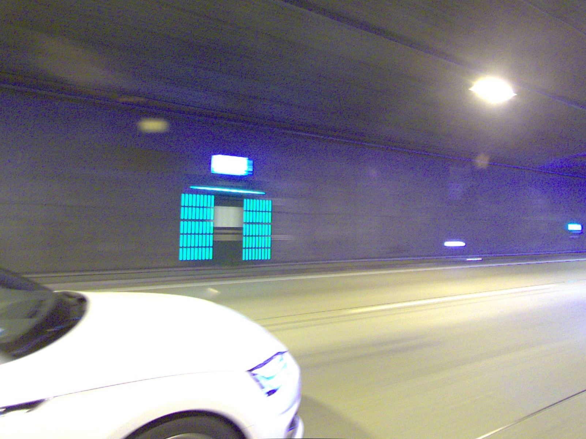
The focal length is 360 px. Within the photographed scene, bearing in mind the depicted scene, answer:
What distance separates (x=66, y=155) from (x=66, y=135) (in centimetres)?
45

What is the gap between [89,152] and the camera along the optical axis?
905cm

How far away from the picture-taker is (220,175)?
34.8 ft

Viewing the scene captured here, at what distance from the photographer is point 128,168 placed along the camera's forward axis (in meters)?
9.44

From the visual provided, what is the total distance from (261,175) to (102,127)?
4347 mm

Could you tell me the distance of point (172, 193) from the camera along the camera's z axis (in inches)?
390

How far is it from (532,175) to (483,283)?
1279 cm

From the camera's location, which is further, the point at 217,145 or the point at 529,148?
the point at 529,148

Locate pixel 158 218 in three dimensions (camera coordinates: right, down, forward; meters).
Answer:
(-3.58, -0.03, 9.75)

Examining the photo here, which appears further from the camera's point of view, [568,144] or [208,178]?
[568,144]

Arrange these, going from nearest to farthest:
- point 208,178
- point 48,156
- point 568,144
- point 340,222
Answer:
point 48,156
point 208,178
point 340,222
point 568,144

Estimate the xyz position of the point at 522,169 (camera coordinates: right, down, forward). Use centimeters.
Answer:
(1156, -240, 1770)

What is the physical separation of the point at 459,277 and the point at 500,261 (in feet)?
17.2

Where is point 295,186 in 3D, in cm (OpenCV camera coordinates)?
(8, -105, 1175)

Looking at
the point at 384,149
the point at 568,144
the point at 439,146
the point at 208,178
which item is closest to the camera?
the point at 208,178

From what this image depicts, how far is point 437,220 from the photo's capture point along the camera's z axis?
14.9m

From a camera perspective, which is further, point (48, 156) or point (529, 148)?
point (529, 148)

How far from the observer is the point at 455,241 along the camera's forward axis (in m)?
15.3

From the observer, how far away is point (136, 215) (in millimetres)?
9500

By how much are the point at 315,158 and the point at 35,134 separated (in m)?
7.59

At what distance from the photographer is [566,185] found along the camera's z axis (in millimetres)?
19587

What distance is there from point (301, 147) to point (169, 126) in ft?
13.4

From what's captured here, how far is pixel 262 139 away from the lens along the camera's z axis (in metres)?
11.2
